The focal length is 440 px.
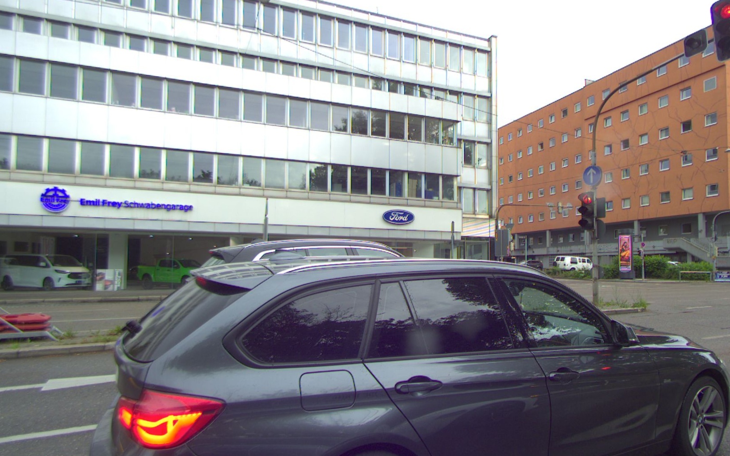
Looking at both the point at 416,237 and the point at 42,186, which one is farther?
the point at 416,237

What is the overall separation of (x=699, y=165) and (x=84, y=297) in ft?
198

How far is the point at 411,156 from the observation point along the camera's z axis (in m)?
27.8

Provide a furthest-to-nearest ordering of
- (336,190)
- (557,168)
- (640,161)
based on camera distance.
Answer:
(557,168), (640,161), (336,190)

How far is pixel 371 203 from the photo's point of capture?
2673 centimetres

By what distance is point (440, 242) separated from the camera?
1254 inches

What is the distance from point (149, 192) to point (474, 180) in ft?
73.3

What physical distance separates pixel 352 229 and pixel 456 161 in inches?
330

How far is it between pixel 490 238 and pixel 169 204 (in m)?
22.1

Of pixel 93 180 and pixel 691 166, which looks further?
pixel 691 166

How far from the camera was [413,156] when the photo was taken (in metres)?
27.9

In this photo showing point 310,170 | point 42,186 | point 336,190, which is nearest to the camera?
point 42,186

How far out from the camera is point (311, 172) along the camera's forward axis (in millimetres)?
28849

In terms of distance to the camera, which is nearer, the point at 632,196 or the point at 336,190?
the point at 336,190

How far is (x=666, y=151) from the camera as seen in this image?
53.8 metres

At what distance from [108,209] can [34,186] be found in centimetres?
312

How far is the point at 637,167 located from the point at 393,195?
46749 millimetres

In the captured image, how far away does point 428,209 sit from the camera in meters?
28.0

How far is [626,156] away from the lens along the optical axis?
194ft

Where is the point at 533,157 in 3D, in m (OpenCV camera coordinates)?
(29.90, -12.04, 77.24)

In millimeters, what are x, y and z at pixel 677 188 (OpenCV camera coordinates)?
(38271, -4595, 52347)

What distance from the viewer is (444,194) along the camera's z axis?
95.0 feet

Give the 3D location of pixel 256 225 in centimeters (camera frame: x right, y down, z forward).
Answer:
(-589, -8, 2449)
